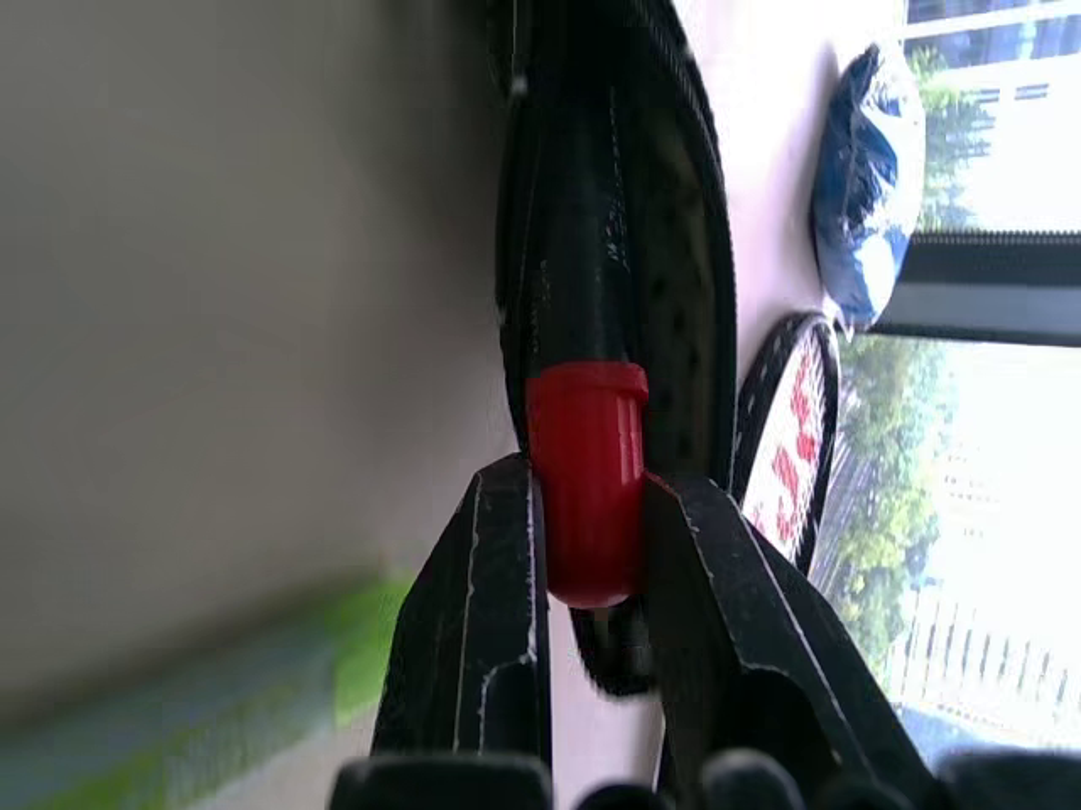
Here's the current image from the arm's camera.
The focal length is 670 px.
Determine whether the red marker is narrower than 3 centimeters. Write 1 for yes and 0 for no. 1
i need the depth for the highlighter around 11.1 centimeters
